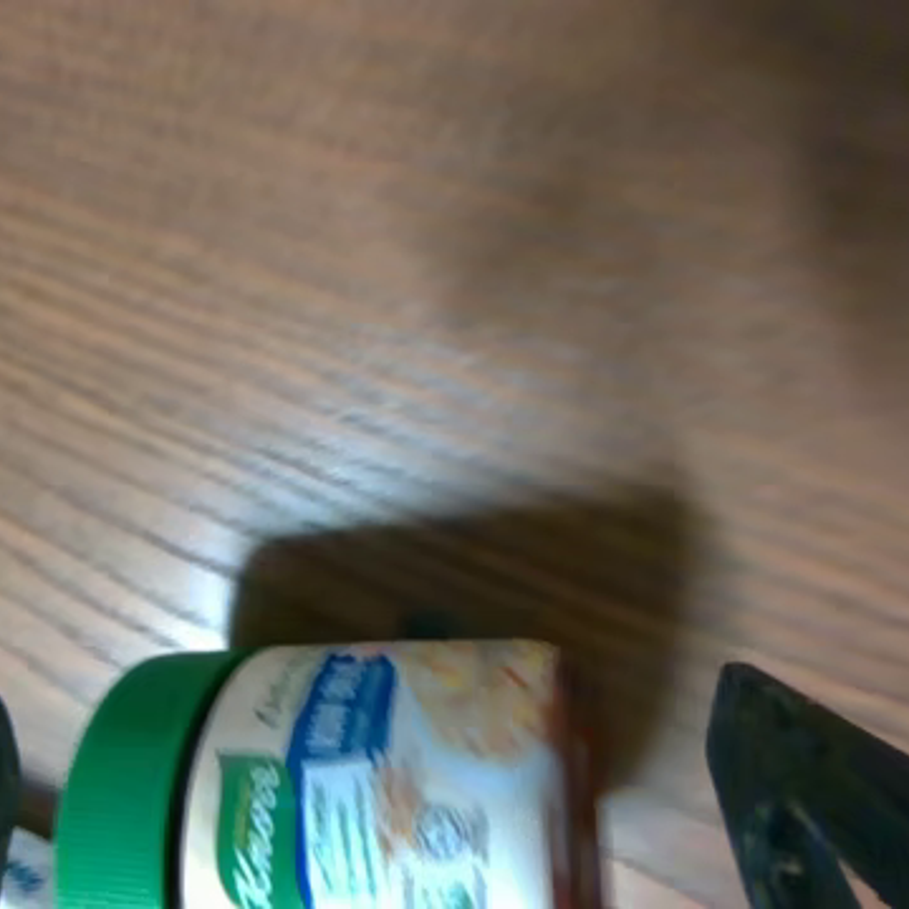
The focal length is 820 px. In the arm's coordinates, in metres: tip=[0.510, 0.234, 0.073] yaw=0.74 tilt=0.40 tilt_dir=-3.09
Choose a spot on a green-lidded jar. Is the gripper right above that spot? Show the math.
Green-lidded jar: pixel (332, 778)
Going straight down, the gripper lands at: (463, 556)
Error right in the image ≈ -0.010 m
Error up in the image ≈ -0.021 m
Image right, in the arm's axes = (cos(yaw), sin(yaw)) = (cos(0.74), sin(0.74)) = (0.738, 0.674)
Image up, in the arm's axes = (-sin(yaw), cos(yaw)) = (-0.674, 0.738)
Move = error right * image right + error up * image up = -0.010 * (0.738, 0.674) + (-0.021) * (-0.674, 0.738) = (0.007, -0.022) m
New position = tip + move = (0.510, 0.234) + (0.007, -0.022) = (0.517, 0.212) m
Length of the move = sqrt(0.007^2 + (-0.022)^2) = 0.023 m
Lined up (within 0.02 m)? 0.023 >= 0.02, so no
